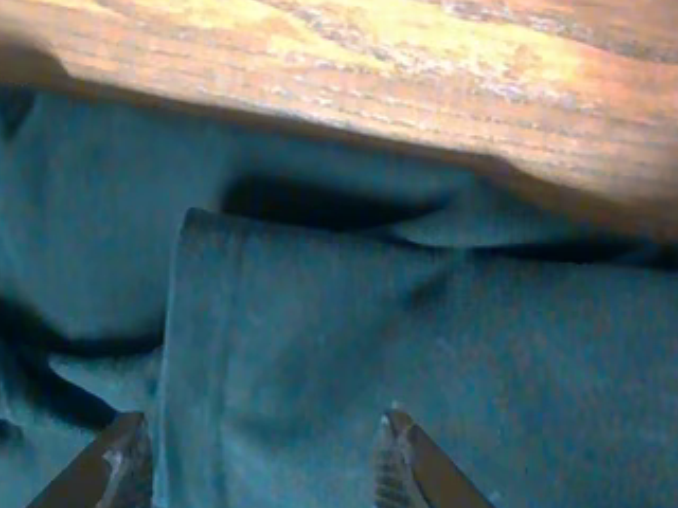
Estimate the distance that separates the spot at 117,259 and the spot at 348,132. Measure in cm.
9.5 cm.
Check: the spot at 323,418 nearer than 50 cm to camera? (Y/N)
Y.
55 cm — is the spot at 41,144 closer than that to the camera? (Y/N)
Y.
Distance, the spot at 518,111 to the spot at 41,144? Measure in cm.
16.7 cm.
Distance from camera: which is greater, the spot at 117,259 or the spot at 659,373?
The spot at 117,259.
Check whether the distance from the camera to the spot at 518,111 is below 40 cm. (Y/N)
Y.
